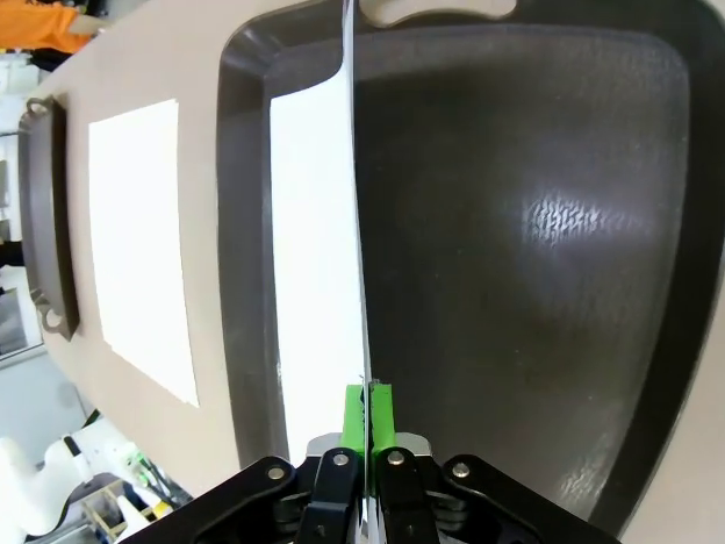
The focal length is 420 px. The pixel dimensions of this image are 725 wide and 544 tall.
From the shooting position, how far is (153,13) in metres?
0.326

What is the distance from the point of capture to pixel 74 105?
18.15 inches

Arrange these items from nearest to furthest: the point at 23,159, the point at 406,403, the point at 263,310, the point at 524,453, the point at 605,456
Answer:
the point at 605,456
the point at 524,453
the point at 406,403
the point at 263,310
the point at 23,159

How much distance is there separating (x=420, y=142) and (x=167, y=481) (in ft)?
2.972

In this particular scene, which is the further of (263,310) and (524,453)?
(263,310)

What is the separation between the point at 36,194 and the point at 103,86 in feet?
1.226

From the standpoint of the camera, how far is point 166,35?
1.042 feet

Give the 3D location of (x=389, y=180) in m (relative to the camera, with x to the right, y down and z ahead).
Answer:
(0.015, -0.050, 0.226)

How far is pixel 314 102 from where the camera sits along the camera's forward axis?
0.242m

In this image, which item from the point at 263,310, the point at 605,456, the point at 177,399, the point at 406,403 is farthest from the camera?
the point at 177,399

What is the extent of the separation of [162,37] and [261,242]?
0.238 m

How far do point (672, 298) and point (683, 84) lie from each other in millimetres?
98

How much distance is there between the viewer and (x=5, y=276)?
3156mm

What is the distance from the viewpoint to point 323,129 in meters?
0.243

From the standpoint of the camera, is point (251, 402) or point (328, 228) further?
point (251, 402)

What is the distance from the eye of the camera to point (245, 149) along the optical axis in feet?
0.874

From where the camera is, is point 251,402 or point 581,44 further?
point 251,402

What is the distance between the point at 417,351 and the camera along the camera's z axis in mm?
238

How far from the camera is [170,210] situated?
35.4cm

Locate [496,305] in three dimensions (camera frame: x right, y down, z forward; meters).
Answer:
(0.069, 0.017, 0.207)

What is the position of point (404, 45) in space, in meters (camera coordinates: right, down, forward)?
(0.022, -0.122, 0.203)

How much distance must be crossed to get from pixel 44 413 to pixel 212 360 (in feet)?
15.777

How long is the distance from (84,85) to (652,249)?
623mm
